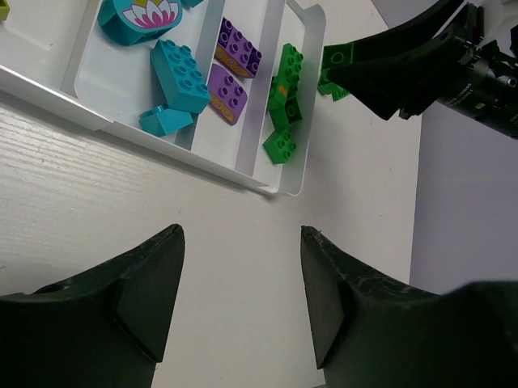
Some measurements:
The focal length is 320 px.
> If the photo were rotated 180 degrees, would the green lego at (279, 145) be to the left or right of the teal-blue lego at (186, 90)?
Left
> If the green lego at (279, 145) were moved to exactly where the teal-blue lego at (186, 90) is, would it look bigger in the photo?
Yes
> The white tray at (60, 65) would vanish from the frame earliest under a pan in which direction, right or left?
Right
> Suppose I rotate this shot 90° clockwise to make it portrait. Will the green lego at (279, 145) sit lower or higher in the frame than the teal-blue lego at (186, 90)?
Lower
